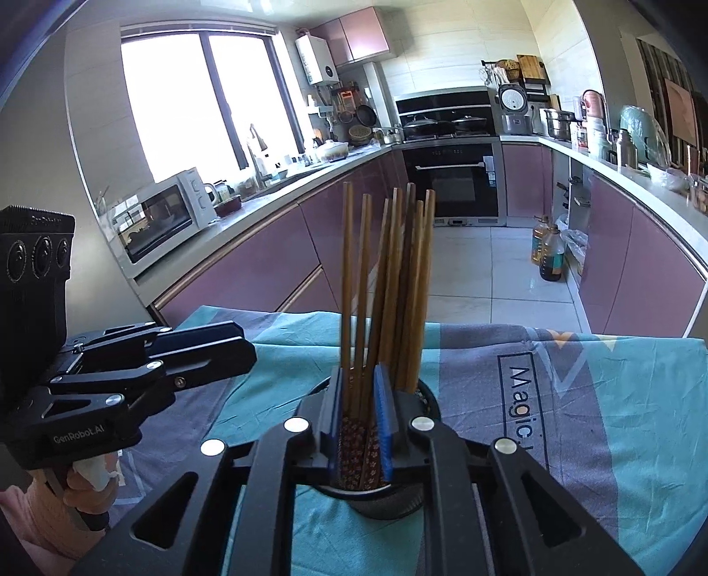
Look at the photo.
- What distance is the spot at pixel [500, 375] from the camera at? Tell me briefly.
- Approximately 222 mm.
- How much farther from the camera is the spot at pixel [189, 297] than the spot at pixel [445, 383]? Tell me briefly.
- The gap is 399 mm.
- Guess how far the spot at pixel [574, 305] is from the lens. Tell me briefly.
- 1091 mm, roughly.
